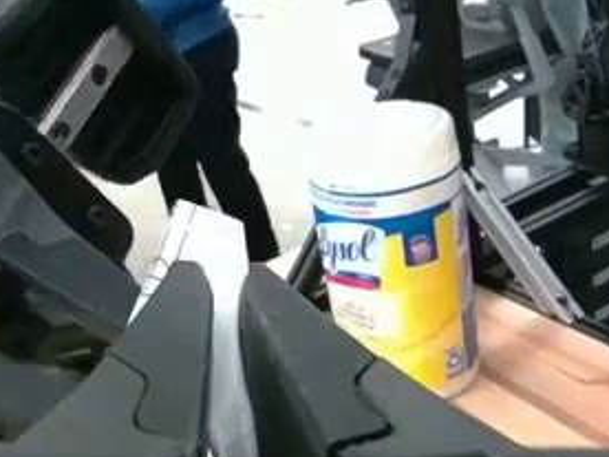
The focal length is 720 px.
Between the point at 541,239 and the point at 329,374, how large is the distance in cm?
71.9

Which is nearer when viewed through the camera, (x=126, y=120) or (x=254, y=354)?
(x=254, y=354)

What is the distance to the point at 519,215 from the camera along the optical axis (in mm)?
787

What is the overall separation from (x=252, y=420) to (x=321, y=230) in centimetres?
45.4

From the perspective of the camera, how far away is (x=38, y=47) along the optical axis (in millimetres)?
176

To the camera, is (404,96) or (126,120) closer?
(126,120)

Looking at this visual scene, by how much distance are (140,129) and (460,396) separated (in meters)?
0.44

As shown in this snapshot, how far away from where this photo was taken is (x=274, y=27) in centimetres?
492.0

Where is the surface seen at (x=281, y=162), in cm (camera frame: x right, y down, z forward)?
(-12.0, -31.7, 343.4)

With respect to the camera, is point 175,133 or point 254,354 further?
point 175,133

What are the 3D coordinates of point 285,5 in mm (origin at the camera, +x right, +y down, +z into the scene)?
(-139, -1575, 5031)

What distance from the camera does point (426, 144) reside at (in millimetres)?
495

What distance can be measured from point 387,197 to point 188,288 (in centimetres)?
41.0

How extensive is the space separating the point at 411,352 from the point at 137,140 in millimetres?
387

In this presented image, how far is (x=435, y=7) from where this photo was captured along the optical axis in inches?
23.45

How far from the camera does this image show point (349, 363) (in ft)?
0.25

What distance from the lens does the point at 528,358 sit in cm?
60.9

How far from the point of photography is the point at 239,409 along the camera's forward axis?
92 millimetres

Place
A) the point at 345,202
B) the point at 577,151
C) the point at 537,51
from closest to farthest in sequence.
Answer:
the point at 345,202 < the point at 577,151 < the point at 537,51

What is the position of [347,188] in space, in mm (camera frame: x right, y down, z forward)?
(27, -28, 503)

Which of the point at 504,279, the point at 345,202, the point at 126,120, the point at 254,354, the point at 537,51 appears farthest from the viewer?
the point at 537,51

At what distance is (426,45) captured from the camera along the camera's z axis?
60.1cm

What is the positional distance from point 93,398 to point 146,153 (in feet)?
0.49
